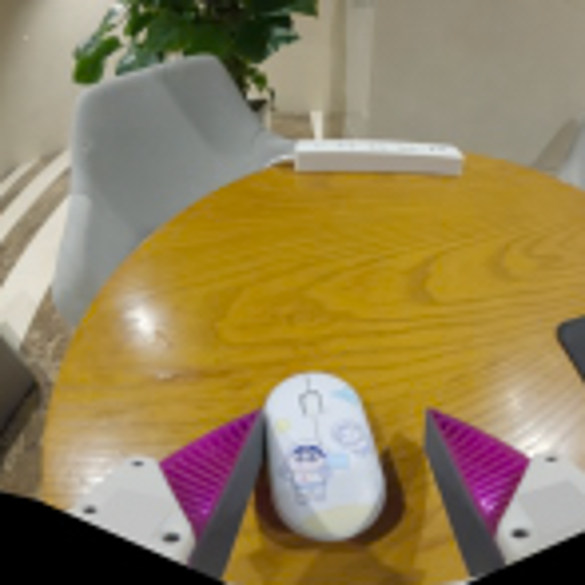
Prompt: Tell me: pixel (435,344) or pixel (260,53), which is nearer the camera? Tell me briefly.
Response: It looks like pixel (435,344) is nearer.

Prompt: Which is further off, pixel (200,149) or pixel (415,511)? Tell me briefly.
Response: Pixel (200,149) is the more distant one.

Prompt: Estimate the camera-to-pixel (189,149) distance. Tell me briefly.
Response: The depth is 0.911 m.

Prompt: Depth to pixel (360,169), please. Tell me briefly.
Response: It's roughly 0.439 m from the lens.

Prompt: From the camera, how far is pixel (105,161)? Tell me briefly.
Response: 0.783 m, roughly.

